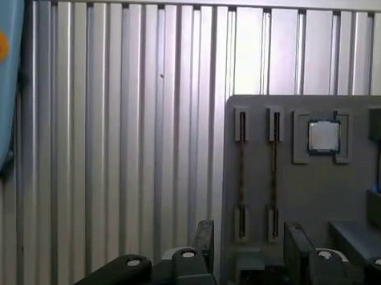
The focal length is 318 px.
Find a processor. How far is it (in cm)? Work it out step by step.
Position in the image: (323, 137)
Edges: (323, 152), (324, 120)
Span in pixels = √((324 - 323)² + (152 - 120)²) = 32 px
Real span ≈ 3.5 cm
Distance = focal length × real span / span in pixels = 318 × 3.5 / 32 = 34.8 cm
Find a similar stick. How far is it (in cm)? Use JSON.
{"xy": [274, 177], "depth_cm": 35.3}
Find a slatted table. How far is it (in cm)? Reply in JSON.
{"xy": [131, 137], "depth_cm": 35.9}
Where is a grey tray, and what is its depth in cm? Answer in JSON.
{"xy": [306, 202], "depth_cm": 35.8}
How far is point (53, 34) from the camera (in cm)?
35.5
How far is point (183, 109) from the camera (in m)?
0.358
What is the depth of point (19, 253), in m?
0.366
